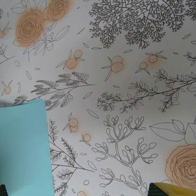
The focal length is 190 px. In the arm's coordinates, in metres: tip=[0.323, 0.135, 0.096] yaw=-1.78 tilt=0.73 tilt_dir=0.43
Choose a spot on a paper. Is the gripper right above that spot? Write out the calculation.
Paper: at (12, 158)
Where the gripper would land: (123, 170)
Offset right in the picture ≈ -0.125 m
Offset up in the picture ≈ 0.007 m
Picture right, in the arm's axes = (cos(yaw), sin(yaw)) = (cos(-1.78), sin(-1.78)) = (-0.208, -0.978)
Picture up, in the arm's axes = (-sin(yaw), cos(yaw)) = (0.978, -0.208)
Move = offset right × picture right + offset up × picture up = -0.125 × (-0.208, -0.978) + 0.007 × (0.978, -0.208) = (0.033, 0.121) m
New position = tip + move = (0.323, 0.135) + (0.033, 0.121) = (0.356, 0.256) m
Distance to move = √(0.033² + 0.121²) = 0.125 m
Lined up (within 0.02 m)? 0.125 ≥ 0.02, so no
